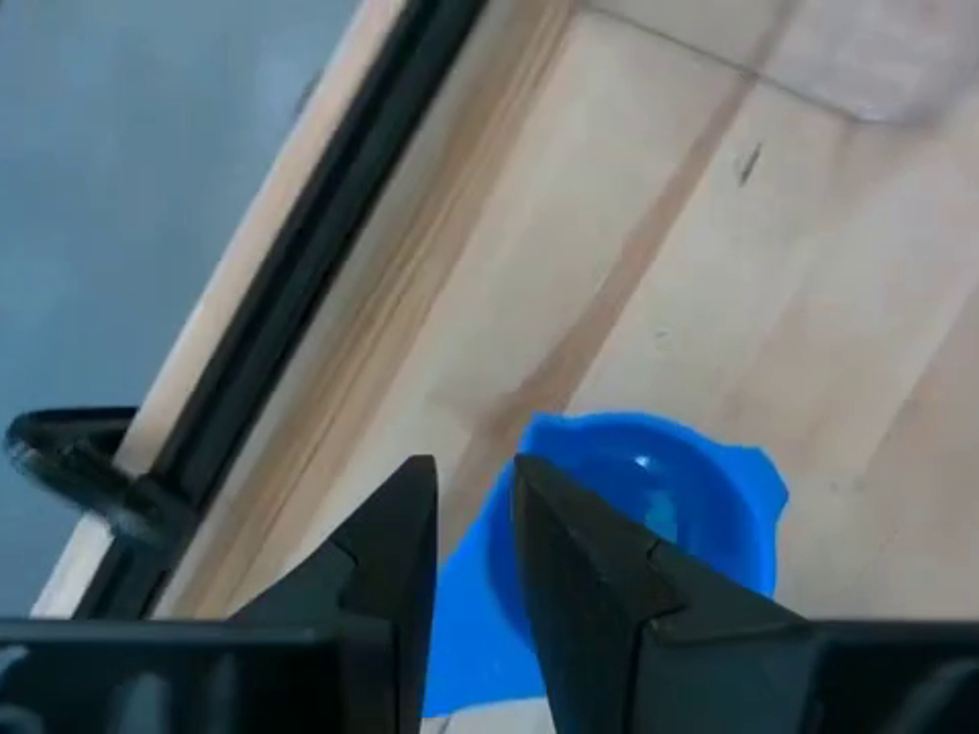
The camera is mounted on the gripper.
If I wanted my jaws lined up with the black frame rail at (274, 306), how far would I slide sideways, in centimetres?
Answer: Left by 6.2 centimetres.
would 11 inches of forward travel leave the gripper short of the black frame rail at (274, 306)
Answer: No.
